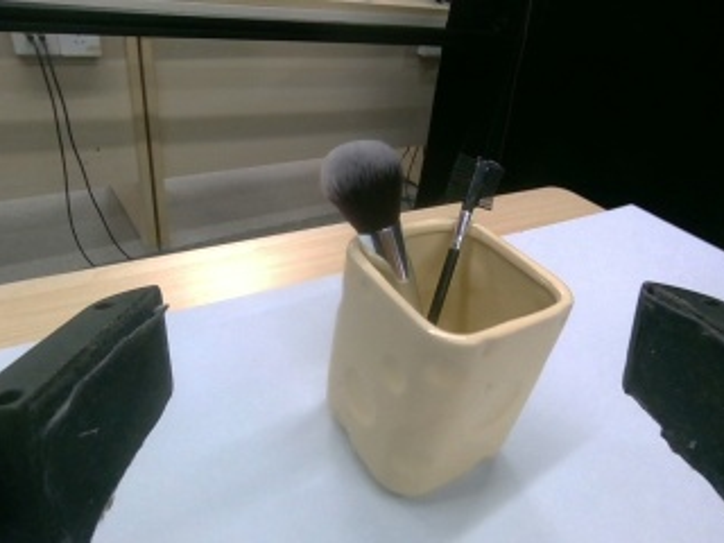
How far does the camera sit from pixel <487, 240>?
Approximately 9.7 inches.
What's the camera's distance to the cup at <440, 354>?
Approximately 7.1 inches.
Depth estimate for pixel <263, 449>, please.
Approximately 9.8 inches.
Guess how far pixel <315, 236> is from the lens.
Approximately 18.6 inches.
So how far is the cup at <440, 354> from pixel <489, 331>?
Approximately 0.8 inches.
Which of the two, pixel <489, 331> or pixel <32, 211>, is further from the camera?
Pixel <32, 211>.
Which sits in front relative to the camera, pixel <451, 96> or pixel <107, 315>?
Pixel <107, 315>.
